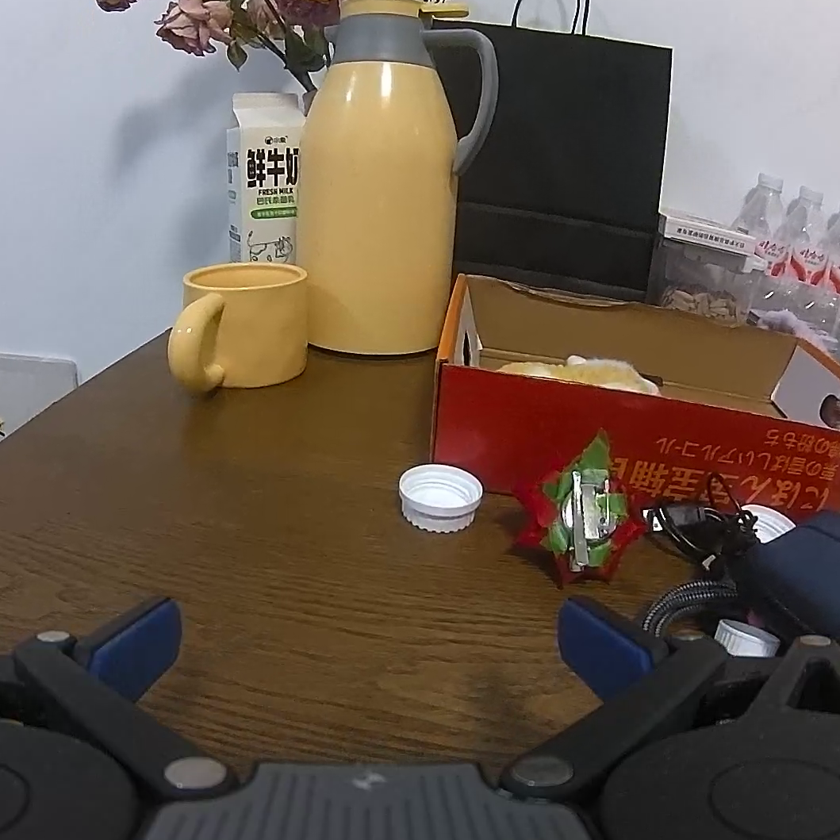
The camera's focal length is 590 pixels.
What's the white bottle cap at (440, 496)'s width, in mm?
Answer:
40 mm
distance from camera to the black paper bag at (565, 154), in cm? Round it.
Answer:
51 cm
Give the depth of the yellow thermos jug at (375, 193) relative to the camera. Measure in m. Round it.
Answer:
0.43 m
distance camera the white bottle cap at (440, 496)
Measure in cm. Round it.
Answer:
28 cm
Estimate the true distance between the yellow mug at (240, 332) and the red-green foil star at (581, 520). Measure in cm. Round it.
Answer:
27 cm
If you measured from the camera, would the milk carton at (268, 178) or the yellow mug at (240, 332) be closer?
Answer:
The yellow mug
